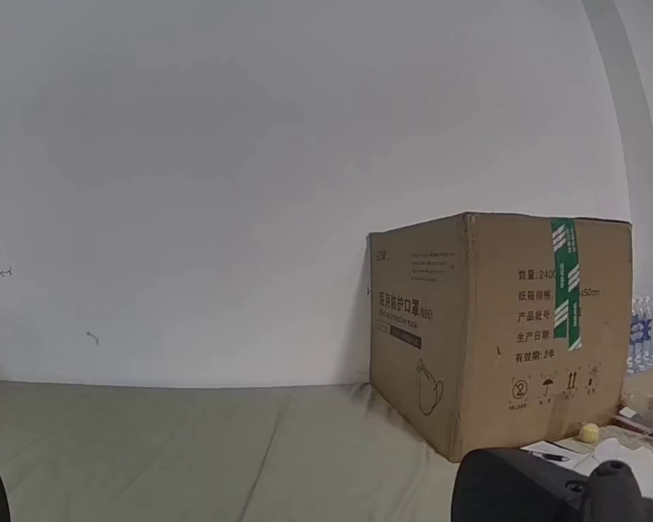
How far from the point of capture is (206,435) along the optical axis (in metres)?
0.823

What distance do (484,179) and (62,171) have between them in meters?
1.525

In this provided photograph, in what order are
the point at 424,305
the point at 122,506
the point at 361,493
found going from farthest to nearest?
1. the point at 424,305
2. the point at 361,493
3. the point at 122,506

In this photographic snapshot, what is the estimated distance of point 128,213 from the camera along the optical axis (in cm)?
116.9

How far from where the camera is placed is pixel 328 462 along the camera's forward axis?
738 millimetres

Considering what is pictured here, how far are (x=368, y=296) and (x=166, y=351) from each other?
69.6 cm

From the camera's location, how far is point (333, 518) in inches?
21.31

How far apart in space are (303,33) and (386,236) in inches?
31.26

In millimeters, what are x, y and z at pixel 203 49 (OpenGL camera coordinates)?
(-397, 754, -1229)

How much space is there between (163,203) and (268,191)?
34.5cm

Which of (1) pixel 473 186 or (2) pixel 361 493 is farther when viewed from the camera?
(1) pixel 473 186

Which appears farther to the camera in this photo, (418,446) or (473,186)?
(473,186)

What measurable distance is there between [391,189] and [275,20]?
0.743 m

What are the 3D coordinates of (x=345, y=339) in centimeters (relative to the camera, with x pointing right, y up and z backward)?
(6.7, -26.3, -132.8)

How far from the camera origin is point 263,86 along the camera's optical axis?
127.6 centimetres

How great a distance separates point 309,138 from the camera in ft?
4.292

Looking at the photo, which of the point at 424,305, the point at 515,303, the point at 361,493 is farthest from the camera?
the point at 424,305

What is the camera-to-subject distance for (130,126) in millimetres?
1171

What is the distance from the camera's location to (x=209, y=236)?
1.230 m

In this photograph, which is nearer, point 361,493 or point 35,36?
point 361,493

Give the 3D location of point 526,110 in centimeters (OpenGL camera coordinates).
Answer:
(87.4, 61.8, -151.6)

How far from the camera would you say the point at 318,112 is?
1.317 metres

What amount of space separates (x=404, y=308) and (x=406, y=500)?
0.537m
